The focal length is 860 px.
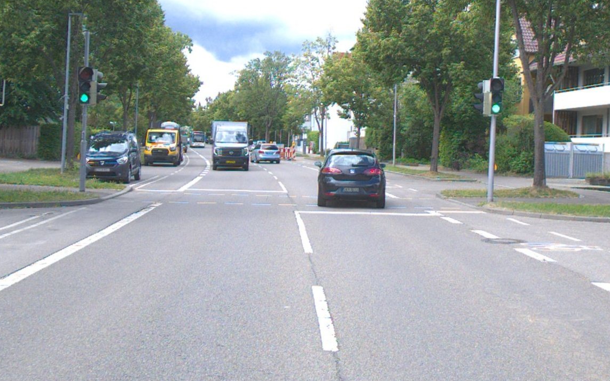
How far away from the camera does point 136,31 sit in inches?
1387

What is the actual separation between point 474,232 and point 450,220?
7.95 feet

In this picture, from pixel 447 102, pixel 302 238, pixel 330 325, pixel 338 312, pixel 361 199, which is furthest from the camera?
pixel 447 102

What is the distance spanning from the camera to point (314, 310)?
8262mm

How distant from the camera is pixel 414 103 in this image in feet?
175

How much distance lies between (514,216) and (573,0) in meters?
8.22

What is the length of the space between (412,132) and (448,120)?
1507cm

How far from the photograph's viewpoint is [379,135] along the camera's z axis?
247 ft

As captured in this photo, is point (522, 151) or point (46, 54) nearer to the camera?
point (46, 54)

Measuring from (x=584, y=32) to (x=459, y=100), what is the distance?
72.0 feet

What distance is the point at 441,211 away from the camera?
21.0 m

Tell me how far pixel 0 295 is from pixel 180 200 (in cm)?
1490

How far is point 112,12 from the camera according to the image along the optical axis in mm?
34538

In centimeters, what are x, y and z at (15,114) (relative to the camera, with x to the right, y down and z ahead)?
(-1662, -419, 4970)

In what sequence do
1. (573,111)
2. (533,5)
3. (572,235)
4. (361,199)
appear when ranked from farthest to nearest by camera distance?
(573,111) > (533,5) > (361,199) > (572,235)

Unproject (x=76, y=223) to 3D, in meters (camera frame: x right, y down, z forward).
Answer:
(-4.34, 0.59, 16.51)

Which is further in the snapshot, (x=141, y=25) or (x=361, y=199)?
(x=141, y=25)

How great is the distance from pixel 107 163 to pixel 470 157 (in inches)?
1006

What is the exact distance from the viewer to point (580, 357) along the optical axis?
6504 mm

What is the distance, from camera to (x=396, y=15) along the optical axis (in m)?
42.1

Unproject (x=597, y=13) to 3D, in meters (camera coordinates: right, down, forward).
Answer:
(9.25, -5.35, 26.90)

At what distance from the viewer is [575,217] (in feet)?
63.0

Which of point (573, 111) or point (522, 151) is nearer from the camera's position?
point (522, 151)
